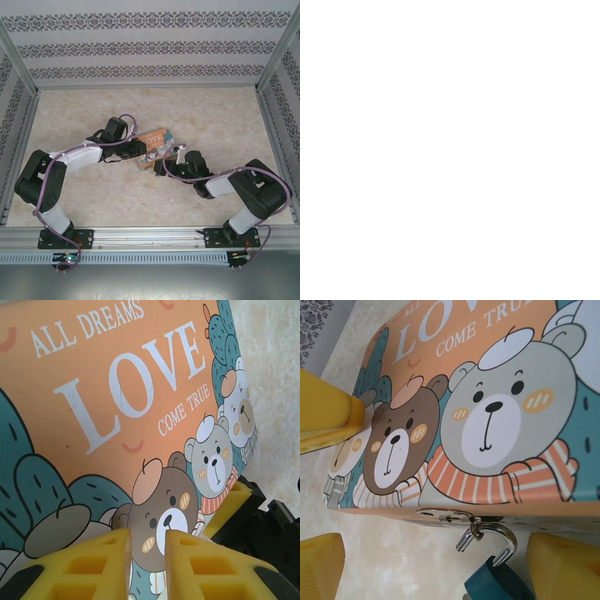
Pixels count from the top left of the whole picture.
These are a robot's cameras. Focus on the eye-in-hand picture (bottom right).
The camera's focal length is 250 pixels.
Who's closer to the camera, the padlock at 497,585 or the spot at 438,461? Reply in plain English.
The spot at 438,461, by the look of it.

Camera-to-spot at 451,452 range? Reply in plain English.
About 8.0 cm from the camera.

In terms of depth, which comes first from the camera: the spot at 372,541 or the spot at 463,423? Reply in plain English.
That would be the spot at 463,423.

What's farther from the viewpoint: the spot at 424,499 or the spot at 532,487? Reply in plain English.
It would be the spot at 424,499.

Could you tell me how far apart the spot at 451,452 and the padlock at 497,585 really are? Reply in plain English.
I'd say 6.4 cm.

